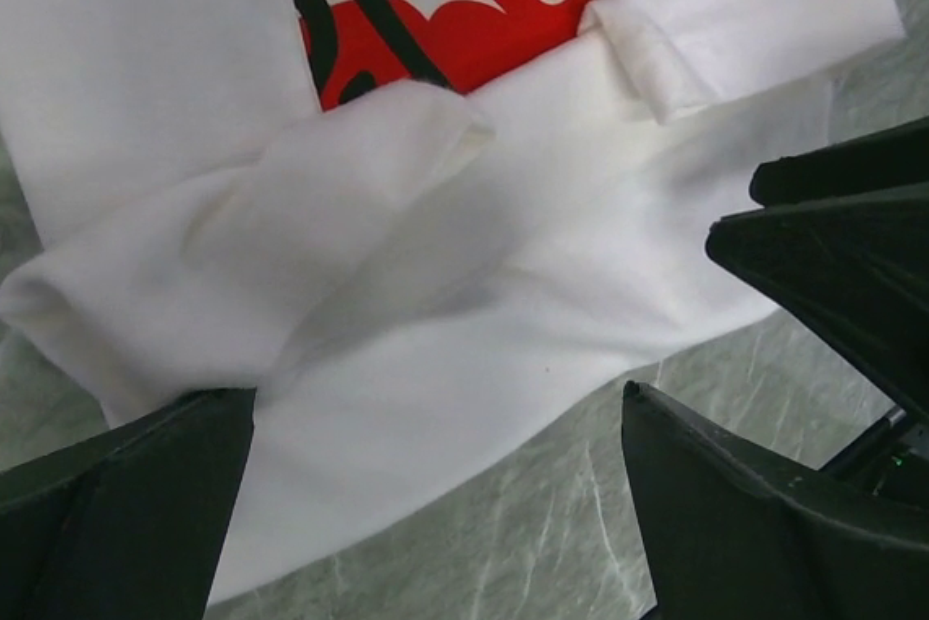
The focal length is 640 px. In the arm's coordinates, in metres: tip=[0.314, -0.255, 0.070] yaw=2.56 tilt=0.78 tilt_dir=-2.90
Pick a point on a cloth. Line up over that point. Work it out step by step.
Cloth: at (425, 264)
Where the gripper would land: (364, 340)
Gap right in the image: about 0.018 m
Gap up in the image: about 0.022 m
Image right, in the arm's axes = (cos(yaw), sin(yaw)) = (cos(2.56), sin(2.56)) = (-0.836, 0.549)
Image up, in the arm's axes = (-sin(yaw), cos(yaw)) = (-0.549, -0.836)
Move = gap right * image right + gap up * image up = 0.018 * (-0.836, 0.549) + 0.022 * (-0.549, -0.836) = (-0.027, -0.009) m
Target = tip + move = (0.314, -0.255) + (-0.027, -0.009) = (0.287, -0.264) m
Length of the move = sqrt((-0.027)^2 + (-0.009)^2) = 0.028 m
Lined up already (within 0.02 m)? 0.028 >= 0.02, so no
